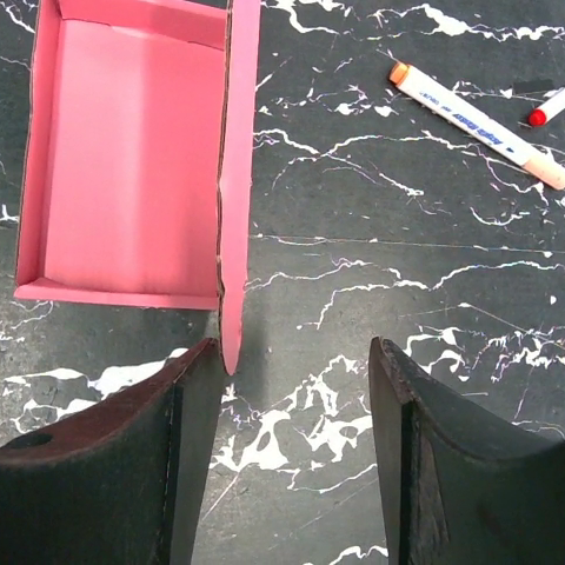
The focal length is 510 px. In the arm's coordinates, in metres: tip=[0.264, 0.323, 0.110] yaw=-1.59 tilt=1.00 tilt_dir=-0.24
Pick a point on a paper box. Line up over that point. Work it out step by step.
Paper box: pixel (133, 238)
Going straight down, the gripper lands at: (236, 344)
Error right in the picture ≈ -0.046 m
Error up in the picture ≈ 0.046 m
Picture right, in the arm's axes = (cos(yaw), sin(yaw)) = (cos(-1.59), sin(-1.59)) = (-0.019, -1.000)
Picture up, in the arm's axes = (-sin(yaw), cos(yaw)) = (1.000, -0.019)
Move = error right × picture right + error up × picture up = -0.046 × (-0.019, -1.000) + 0.046 × (1.000, -0.019) = (0.047, 0.045) m
Target = tip + move = (0.264, 0.323) + (0.047, 0.045) = (0.311, 0.368) m
Length of the move = √(0.047² + 0.045²) = 0.065 m
Lined up to begin with (within 0.02 m)? 0.065 ≥ 0.02, so no
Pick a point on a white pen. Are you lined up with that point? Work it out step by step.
White pen: pixel (407, 77)
Going straight down, the gripper lands at: (236, 344)
Error right in the picture ≈ 0.085 m
Error up in the picture ≈ 0.136 m
Picture right, in the arm's axes = (cos(yaw), sin(yaw)) = (cos(-1.59), sin(-1.59)) = (-0.019, -1.000)
Picture up, in the arm's axes = (-sin(yaw), cos(yaw)) = (1.000, -0.019)
Move = error right × picture right + error up × picture up = 0.085 × (-0.019, -1.000) + 0.136 × (1.000, -0.019) = (0.134, -0.088) m
Target = tip + move = (0.264, 0.323) + (0.134, -0.088) = (0.398, 0.235) m
Length of the move = √(0.134² + (-0.088)²) = 0.160 m
Lined up (within 0.02 m)? 0.160 ≥ 0.02, so no
